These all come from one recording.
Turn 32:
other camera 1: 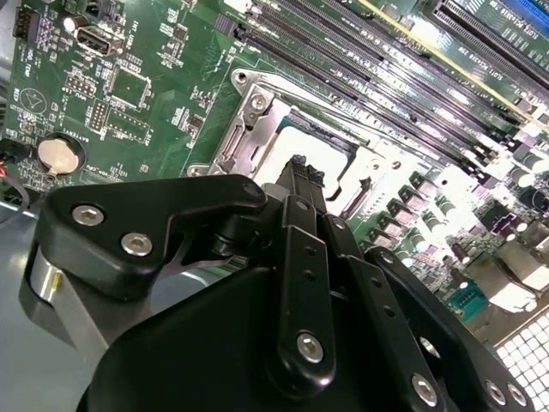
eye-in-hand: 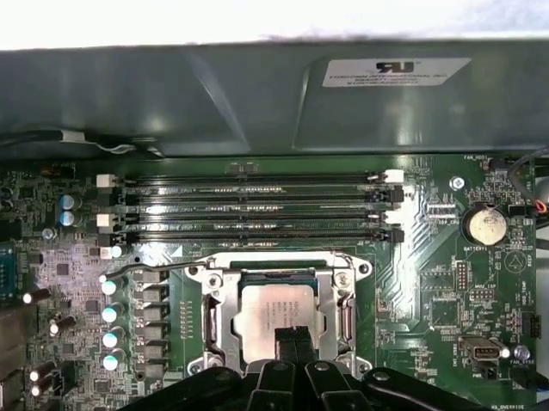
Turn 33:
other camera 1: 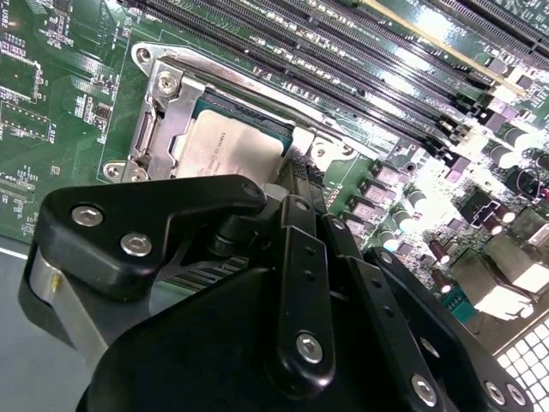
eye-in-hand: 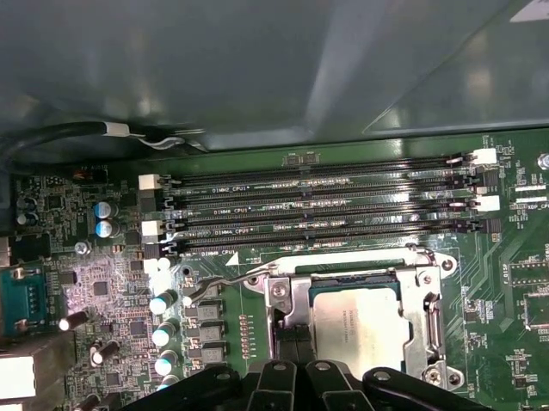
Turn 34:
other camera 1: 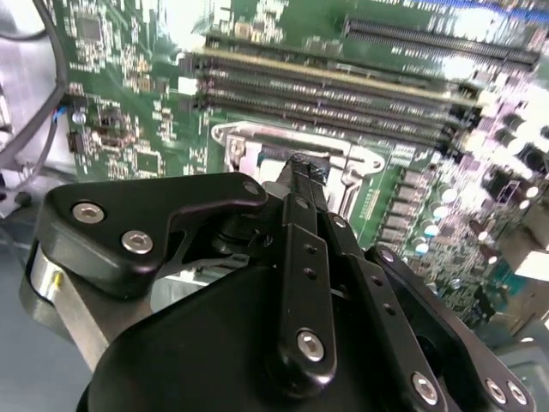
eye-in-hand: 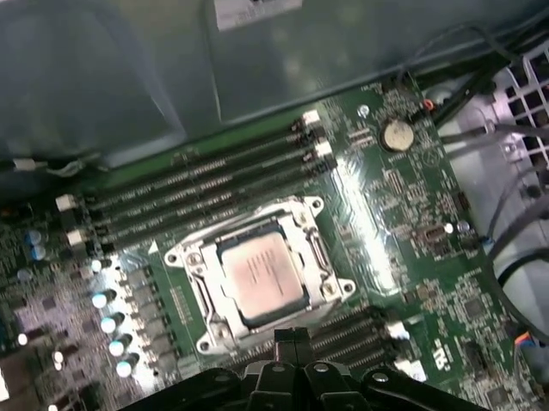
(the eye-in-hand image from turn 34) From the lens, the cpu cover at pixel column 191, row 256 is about 20.0 centimeters away.
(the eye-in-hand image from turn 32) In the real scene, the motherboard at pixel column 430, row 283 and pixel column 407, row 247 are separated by 2.4 centimeters, point to point.
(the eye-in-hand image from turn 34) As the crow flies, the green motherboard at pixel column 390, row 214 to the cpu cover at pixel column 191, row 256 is 12.8 centimeters.
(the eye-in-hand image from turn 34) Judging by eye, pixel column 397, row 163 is 22.4 centimeters from the camera.
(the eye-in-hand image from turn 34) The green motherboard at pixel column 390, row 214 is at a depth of 22.1 centimeters.
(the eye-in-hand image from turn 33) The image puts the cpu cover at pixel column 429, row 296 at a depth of 15.9 centimeters.
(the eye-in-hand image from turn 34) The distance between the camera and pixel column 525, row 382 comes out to 22.0 centimeters.
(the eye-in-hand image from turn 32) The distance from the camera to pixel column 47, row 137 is 13.9 centimeters.
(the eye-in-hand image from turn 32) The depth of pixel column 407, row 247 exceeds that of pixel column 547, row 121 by 6.2 centimeters.
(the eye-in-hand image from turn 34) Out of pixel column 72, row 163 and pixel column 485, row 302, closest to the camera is pixel column 72, row 163.
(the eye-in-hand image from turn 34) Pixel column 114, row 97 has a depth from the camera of 13.5 centimeters.
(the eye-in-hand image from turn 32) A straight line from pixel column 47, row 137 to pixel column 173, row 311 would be 10.8 centimeters long.
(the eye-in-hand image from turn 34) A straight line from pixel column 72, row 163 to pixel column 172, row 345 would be 11.6 centimeters long.
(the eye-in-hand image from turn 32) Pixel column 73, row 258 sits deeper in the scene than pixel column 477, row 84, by 10.3 centimeters.
